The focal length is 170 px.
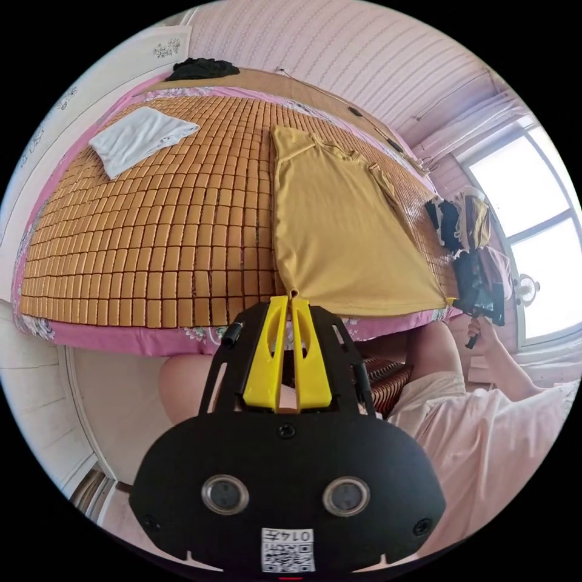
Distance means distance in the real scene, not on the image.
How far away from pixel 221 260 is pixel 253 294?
7.4 centimetres

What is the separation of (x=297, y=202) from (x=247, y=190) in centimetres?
10.6

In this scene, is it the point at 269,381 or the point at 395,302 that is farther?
the point at 395,302

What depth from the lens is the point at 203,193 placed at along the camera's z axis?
0.253 metres

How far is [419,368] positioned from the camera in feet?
1.271

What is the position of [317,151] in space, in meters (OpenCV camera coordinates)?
(0.067, -0.443, 0.405)

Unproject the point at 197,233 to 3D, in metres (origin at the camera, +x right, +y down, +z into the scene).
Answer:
(-0.161, -0.105, 0.242)

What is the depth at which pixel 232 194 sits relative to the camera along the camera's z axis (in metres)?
0.276

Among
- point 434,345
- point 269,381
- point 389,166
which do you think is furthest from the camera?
point 389,166

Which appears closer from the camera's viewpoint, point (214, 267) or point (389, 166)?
point (214, 267)

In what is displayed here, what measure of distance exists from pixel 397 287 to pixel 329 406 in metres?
0.427

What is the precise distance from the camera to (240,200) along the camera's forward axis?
0.913 ft

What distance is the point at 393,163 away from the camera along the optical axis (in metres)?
0.694

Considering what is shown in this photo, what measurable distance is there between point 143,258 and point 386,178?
848 millimetres

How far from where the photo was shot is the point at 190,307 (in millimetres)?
219

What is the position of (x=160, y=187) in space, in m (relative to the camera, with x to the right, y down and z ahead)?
(-0.255, -0.209, 0.222)

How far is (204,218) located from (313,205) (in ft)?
0.735

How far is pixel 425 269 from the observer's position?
495 mm

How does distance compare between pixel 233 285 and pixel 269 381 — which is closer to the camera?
pixel 269 381

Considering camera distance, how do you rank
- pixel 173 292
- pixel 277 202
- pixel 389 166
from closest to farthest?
1. pixel 173 292
2. pixel 277 202
3. pixel 389 166

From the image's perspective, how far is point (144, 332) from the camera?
18.8 centimetres

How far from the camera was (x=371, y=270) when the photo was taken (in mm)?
370

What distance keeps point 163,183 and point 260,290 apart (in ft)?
0.949
